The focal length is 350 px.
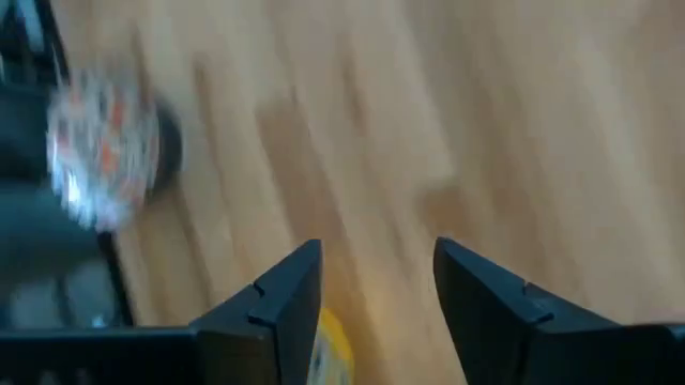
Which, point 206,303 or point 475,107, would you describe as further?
point 206,303

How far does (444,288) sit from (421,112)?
16.1 centimetres

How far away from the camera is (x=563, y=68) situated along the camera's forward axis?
206 mm

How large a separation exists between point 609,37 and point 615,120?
48 millimetres

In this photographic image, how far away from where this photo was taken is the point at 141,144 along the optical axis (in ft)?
0.822

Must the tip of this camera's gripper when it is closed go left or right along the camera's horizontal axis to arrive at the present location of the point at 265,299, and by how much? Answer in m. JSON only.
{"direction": "left", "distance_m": 0.026}

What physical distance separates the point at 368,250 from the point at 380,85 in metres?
0.117

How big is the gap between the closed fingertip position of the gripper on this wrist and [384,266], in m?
0.142

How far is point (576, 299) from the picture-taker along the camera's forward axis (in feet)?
0.689

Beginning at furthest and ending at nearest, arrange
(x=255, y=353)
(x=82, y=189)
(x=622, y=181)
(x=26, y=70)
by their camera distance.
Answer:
(x=26, y=70) → (x=82, y=189) → (x=622, y=181) → (x=255, y=353)

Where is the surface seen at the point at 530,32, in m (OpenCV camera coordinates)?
(0.111, -0.098, 0.211)

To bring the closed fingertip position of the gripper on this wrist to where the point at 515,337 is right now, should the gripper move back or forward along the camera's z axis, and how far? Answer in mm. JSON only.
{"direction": "back", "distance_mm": 46}

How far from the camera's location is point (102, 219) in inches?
10.07

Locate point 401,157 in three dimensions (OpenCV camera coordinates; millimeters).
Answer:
(36, -24, 239)

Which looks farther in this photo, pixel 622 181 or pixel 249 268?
pixel 249 268

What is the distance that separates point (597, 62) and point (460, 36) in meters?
0.080

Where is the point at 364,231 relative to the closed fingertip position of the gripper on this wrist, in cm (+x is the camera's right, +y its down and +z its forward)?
(0.0, 0.9, 14.0)

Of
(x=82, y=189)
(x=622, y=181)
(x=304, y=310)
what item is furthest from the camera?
(x=82, y=189)

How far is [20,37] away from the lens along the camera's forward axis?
1.042 feet

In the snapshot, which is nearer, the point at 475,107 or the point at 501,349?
the point at 501,349

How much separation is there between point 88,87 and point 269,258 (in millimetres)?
193

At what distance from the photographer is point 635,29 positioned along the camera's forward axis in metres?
0.194

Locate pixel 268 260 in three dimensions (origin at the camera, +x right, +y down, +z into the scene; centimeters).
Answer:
(-6.4, 5.3, 27.5)

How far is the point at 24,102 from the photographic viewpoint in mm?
326

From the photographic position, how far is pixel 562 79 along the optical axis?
206 mm

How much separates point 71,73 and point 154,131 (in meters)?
0.170

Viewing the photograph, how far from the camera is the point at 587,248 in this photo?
0.207 meters
